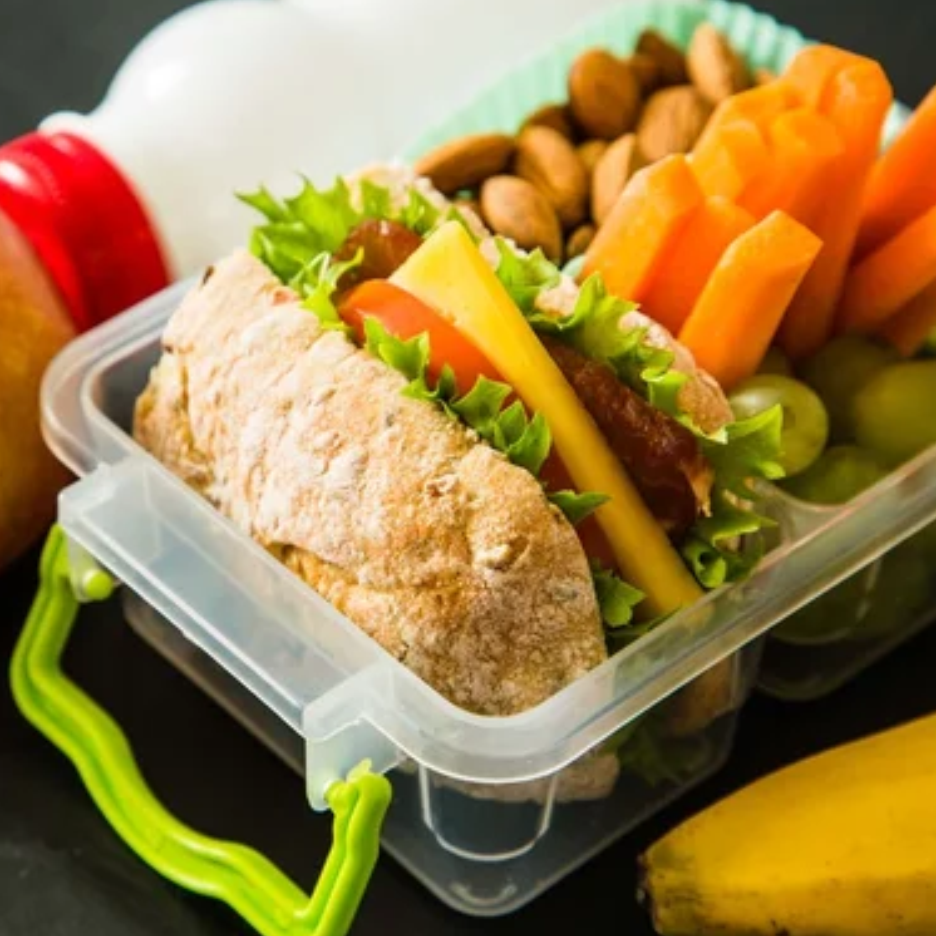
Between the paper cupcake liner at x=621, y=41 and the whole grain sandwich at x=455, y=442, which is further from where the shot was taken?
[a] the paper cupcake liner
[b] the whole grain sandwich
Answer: [a]
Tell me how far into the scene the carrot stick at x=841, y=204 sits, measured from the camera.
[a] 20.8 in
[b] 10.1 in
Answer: [a]
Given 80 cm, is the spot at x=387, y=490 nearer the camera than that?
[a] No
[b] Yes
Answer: [b]
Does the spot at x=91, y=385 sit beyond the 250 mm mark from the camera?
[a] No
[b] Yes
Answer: [b]
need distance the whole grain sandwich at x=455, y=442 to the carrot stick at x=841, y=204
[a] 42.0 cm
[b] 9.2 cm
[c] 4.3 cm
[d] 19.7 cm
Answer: [b]
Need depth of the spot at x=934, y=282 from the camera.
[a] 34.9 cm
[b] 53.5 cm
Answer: [b]
